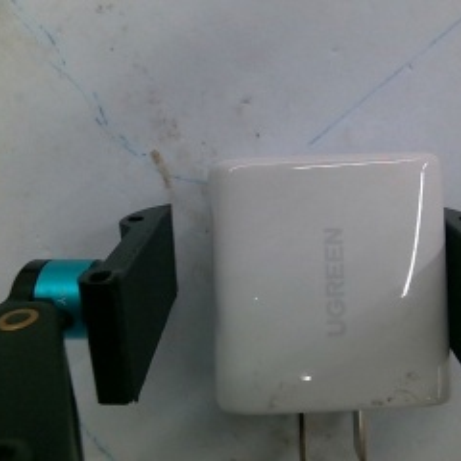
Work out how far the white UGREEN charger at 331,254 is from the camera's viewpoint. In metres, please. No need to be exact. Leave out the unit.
0.08
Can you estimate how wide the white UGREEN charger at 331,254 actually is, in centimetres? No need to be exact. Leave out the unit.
4
